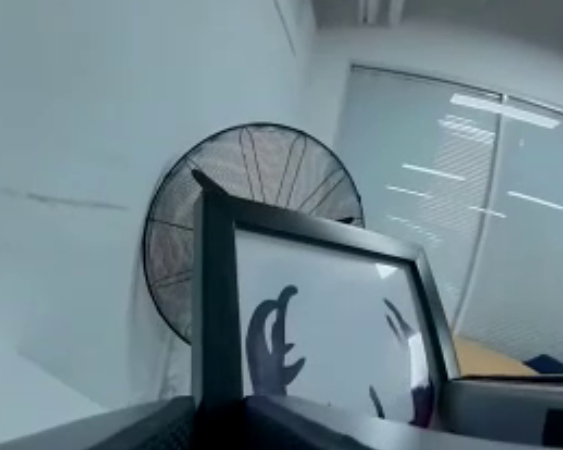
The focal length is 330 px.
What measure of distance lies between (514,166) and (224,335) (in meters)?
2.460

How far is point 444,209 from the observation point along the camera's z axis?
207.6 cm

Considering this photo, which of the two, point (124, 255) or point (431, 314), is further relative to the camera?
point (124, 255)

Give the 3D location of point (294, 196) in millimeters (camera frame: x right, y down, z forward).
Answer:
(43, -92, 1078)

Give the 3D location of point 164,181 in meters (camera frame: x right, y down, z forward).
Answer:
(-0.313, -0.121, 0.839)

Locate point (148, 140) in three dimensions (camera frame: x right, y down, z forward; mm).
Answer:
(-323, -216, 757)

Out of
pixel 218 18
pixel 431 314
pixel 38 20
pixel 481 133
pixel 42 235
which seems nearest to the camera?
pixel 431 314

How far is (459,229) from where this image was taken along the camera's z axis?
2.052 metres

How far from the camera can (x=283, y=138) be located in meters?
0.994

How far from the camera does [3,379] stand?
0.380m

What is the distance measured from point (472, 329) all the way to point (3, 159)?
2443mm

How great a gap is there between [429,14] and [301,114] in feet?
3.929

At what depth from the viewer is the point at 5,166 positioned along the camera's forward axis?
0.401 meters

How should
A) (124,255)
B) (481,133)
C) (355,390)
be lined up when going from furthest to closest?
1. (481,133)
2. (124,255)
3. (355,390)

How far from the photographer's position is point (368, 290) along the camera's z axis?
0.548 ft

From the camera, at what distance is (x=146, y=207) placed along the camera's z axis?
81.3 cm

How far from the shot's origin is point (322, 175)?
3.572 ft

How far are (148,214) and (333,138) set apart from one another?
164.2 centimetres

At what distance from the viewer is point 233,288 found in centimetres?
13.2

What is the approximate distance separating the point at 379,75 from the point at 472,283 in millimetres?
1494

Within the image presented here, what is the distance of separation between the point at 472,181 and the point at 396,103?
0.703m

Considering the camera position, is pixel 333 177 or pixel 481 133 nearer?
pixel 333 177

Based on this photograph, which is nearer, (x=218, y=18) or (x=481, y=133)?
(x=218, y=18)
